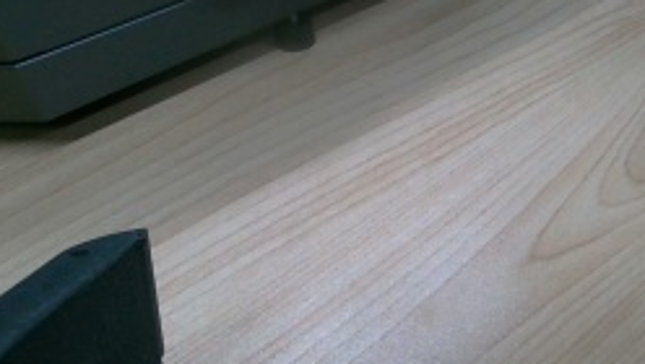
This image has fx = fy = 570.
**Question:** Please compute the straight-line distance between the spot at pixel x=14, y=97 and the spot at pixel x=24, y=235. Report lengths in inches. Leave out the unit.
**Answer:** 1.3

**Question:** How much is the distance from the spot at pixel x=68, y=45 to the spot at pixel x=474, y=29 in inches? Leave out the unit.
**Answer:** 4.6

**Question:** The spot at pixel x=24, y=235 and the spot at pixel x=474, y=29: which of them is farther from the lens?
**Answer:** spot at pixel x=474, y=29

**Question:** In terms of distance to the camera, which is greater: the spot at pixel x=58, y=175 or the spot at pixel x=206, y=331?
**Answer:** spot at pixel x=58, y=175

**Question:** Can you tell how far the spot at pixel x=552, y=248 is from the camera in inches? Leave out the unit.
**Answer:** 4.5

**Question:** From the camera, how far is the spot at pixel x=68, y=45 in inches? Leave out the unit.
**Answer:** 5.4

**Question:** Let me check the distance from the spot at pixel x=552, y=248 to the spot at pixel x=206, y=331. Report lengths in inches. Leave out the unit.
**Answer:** 2.8

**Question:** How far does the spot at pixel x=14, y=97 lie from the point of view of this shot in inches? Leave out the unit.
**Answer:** 5.4

